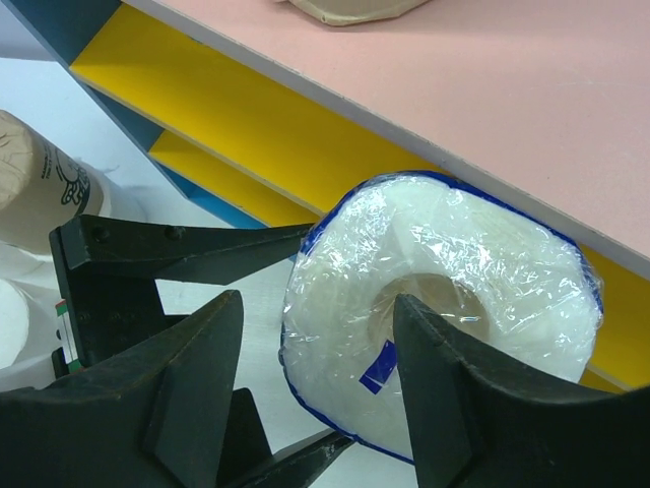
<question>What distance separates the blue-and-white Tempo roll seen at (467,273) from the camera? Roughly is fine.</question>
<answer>14cm</answer>
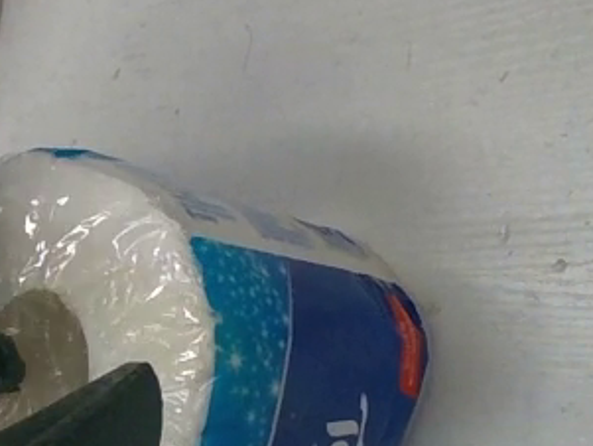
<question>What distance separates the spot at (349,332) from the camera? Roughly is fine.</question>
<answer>22cm</answer>
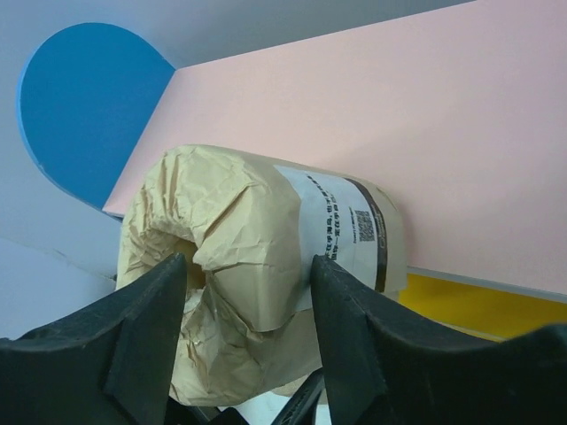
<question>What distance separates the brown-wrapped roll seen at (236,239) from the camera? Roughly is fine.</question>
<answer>12cm</answer>
